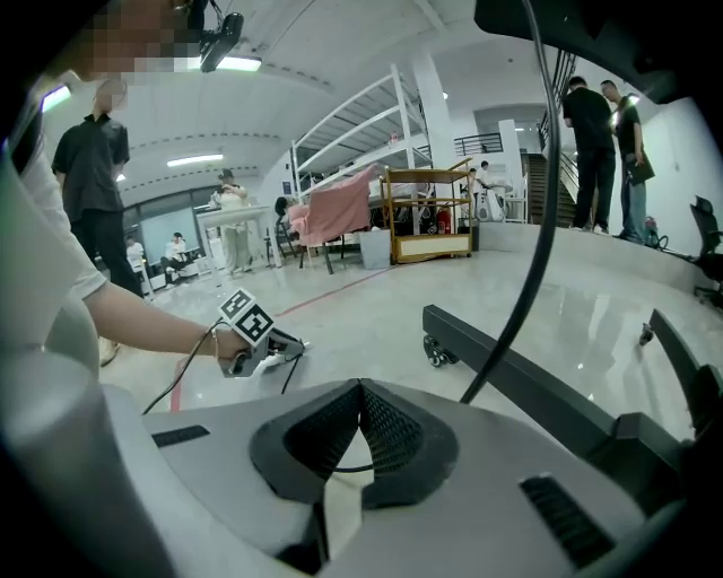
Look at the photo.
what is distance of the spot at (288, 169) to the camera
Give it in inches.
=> 172.8 inches
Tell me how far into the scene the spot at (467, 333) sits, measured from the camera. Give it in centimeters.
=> 21.7 centimeters
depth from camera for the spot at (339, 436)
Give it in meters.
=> 0.083 meters
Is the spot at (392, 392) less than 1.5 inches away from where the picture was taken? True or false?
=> false
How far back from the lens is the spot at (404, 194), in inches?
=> 54.2 inches
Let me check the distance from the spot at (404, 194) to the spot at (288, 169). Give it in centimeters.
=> 498.9 centimeters
